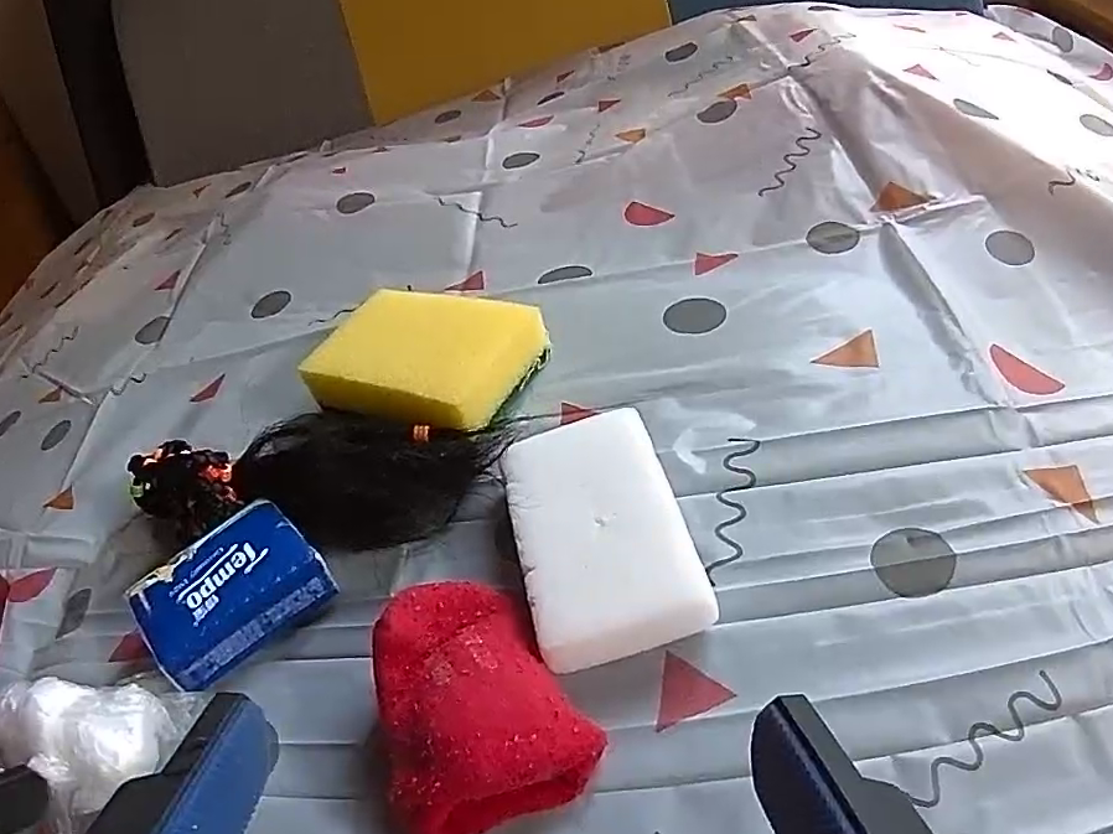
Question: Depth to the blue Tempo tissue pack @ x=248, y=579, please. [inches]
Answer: Maybe 10.6 in.

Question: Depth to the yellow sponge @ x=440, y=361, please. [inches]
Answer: Maybe 13.0 in.

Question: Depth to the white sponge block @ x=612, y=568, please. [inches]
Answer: Maybe 9.6 in.

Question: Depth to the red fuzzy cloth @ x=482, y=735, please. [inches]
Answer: Maybe 7.9 in.

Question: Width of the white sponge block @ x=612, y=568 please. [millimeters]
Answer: Something like 56 mm.

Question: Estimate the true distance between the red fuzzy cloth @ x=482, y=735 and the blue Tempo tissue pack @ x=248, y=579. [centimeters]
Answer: About 11.8 cm apart.

